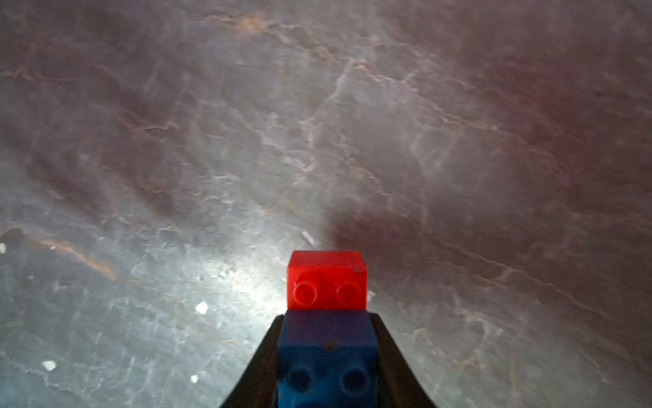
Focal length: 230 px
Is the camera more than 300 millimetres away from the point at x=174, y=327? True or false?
false
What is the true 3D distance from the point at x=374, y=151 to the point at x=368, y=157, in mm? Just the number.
4
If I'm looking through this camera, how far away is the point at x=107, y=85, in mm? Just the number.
141
